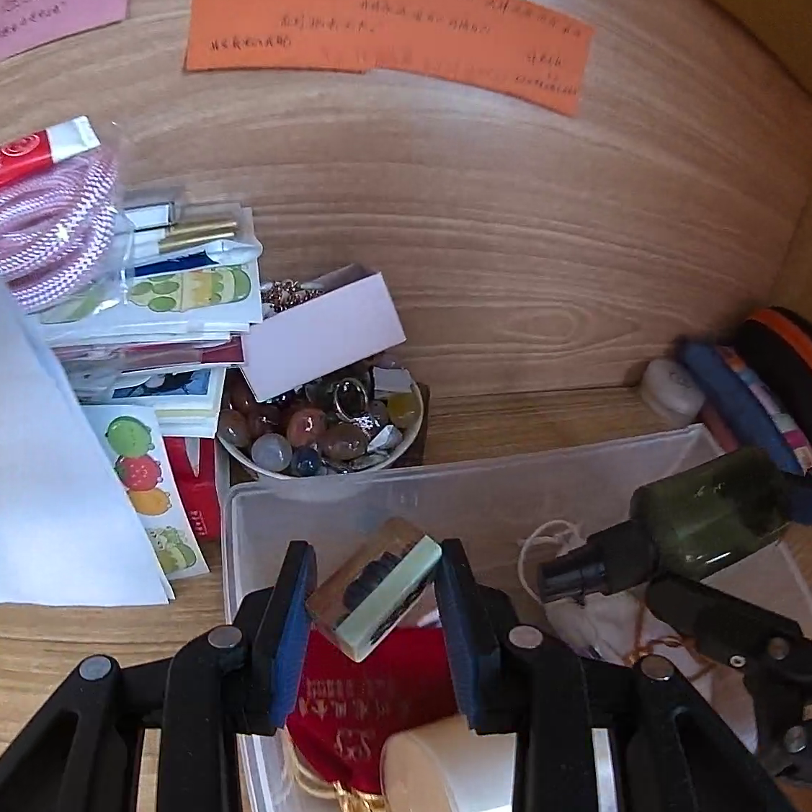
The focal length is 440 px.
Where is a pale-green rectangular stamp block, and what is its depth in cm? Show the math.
Location: (378, 596)
Endpoints: (326, 638), (426, 535)
Size in the image = √((426 - 326)² + (638 - 535)²) = 144 px
True size ≈ 3.4 cm
Depth = focal length × true size / size in the image = 440 × 3.4 / 144 = 10.4 cm
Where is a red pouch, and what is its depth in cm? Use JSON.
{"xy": [364, 705], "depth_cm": 13.6}
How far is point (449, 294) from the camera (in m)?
0.259
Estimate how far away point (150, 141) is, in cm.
15.3
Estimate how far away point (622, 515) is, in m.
0.253
